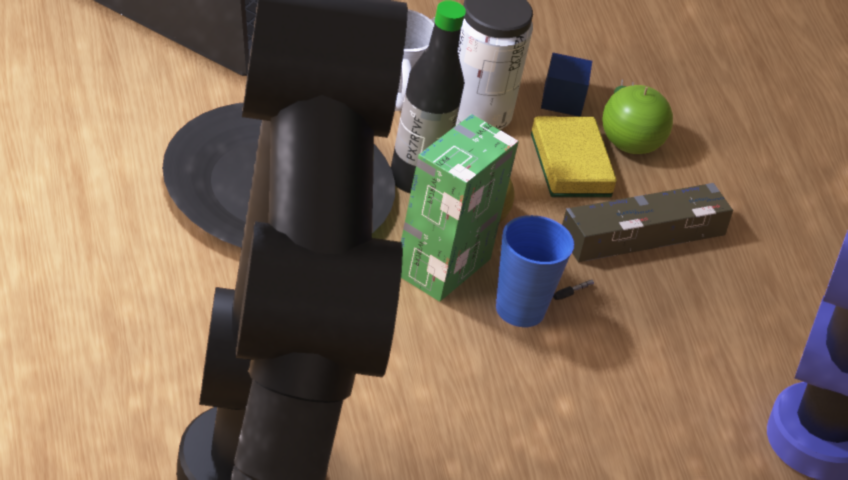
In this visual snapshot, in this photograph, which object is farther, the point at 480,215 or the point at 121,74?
the point at 121,74

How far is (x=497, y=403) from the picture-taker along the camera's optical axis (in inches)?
103.09

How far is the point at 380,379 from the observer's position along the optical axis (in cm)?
261.7

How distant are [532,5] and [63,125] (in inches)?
24.37

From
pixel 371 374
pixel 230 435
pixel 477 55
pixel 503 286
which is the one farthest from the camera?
pixel 477 55

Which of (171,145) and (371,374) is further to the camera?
(171,145)

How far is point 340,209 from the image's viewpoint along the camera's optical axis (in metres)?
2.033

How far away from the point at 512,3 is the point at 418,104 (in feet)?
0.621

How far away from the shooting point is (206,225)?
8.928 feet

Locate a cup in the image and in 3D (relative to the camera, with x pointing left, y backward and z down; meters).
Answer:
(530, 268), at (-0.107, -2.639, 0.029)

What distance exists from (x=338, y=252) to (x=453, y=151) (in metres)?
0.623

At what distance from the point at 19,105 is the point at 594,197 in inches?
25.02

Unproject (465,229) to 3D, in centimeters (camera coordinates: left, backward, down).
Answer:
(-4.2, -266.9, -1.1)

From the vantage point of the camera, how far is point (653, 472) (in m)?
2.582

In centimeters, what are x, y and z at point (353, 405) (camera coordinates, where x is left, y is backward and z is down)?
(7.0, -258.4, 16.3)

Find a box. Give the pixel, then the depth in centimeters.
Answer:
(456, 206), 263.0 centimeters

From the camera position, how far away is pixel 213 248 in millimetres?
2721

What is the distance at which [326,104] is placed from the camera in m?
2.035

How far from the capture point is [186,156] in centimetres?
280.2
